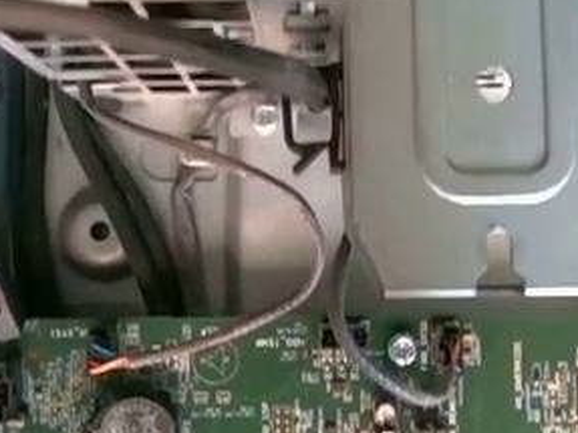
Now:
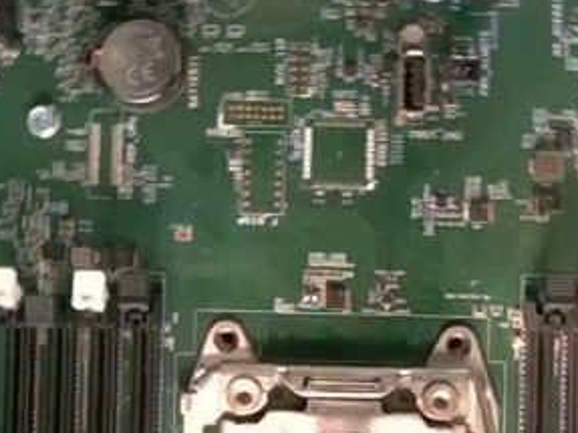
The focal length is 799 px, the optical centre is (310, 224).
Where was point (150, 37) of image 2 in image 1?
[145, 415]
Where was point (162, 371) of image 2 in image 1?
out of view
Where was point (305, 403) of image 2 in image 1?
out of view
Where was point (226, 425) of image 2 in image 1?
out of view
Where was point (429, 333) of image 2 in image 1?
out of view
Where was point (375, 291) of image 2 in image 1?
out of view
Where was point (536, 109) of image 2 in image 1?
out of view
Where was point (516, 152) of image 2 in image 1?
out of view
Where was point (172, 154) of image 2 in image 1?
out of view
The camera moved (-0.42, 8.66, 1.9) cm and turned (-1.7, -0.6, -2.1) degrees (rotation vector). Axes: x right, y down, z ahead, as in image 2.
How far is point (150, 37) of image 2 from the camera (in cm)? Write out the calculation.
Match in image 1: (145, 415)
Lens distortion: small
With the camera's turn undone = (145, 415) rotated by (1.7, 0.6, 2.1) degrees = (148, 384)
Parallax in y = 384 - 37 = 347 px
Pixels from centre = 384 - 224 = 160 px
Depth = (focal length * move down - pixels from centre * move ahead) / parallax = (799 * 8.66 - 160 * 1.9) / 347 = (6919.34 - 304) / 347 = 6615.34 / 347 = 19.1 cm
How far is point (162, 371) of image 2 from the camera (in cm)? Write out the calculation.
Match in image 1: out of view, so can't triangulate
Depth by eye ≈ 19.3 cm
